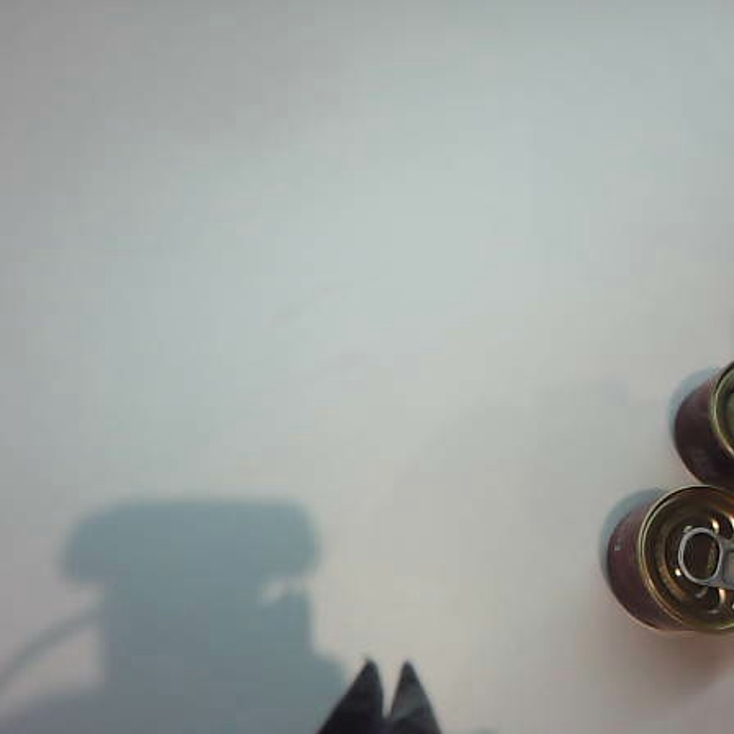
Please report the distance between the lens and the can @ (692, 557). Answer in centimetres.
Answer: about 27.6cm
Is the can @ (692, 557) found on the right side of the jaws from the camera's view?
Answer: yes
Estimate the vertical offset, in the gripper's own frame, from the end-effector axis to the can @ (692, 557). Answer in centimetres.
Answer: 10.7cm down
